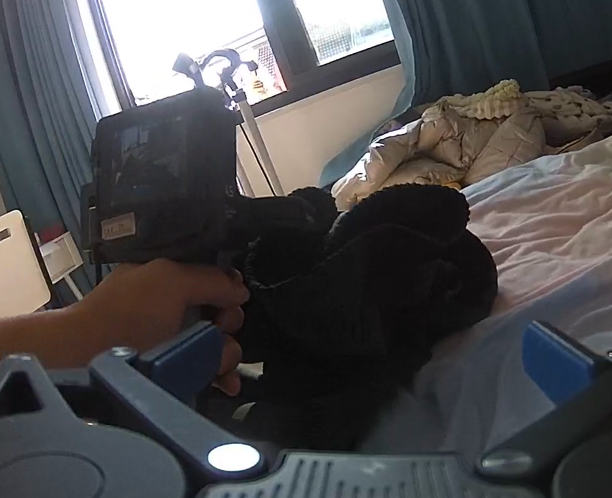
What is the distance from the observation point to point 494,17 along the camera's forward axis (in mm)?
1418

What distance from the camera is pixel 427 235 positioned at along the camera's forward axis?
14.07 inches

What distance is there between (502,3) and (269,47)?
0.954 meters

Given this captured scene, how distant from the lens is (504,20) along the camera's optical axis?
1.415 meters

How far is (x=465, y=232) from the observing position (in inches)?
15.17

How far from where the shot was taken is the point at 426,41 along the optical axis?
1.456 m

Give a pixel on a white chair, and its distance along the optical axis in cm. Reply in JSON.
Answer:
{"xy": [2, 261], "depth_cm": 131.2}

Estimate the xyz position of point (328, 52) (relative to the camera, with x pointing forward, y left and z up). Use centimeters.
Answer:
(178.6, -7.6, 80.1)

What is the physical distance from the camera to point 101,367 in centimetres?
8.3

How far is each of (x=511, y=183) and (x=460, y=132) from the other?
2.219ft

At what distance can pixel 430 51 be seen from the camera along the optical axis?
1467 mm

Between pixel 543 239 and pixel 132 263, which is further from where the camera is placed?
pixel 543 239

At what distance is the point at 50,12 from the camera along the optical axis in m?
1.657

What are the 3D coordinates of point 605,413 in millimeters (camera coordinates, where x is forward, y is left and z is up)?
(61, -48, -28)

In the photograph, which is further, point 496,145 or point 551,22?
point 551,22

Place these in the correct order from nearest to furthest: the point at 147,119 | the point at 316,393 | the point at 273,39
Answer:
the point at 147,119 → the point at 316,393 → the point at 273,39

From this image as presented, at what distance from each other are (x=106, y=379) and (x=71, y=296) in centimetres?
201.5

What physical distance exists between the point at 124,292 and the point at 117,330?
2.0cm
